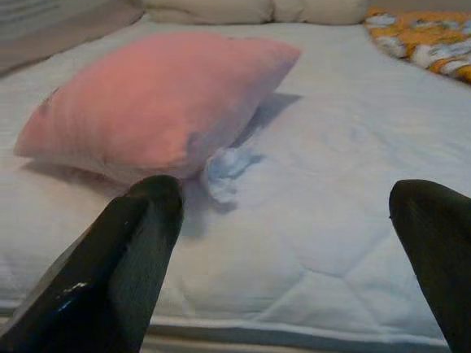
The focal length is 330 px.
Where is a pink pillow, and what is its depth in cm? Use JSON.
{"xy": [171, 98], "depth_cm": 35.7}
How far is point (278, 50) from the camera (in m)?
0.540
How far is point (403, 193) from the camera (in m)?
0.096
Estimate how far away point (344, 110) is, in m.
0.604
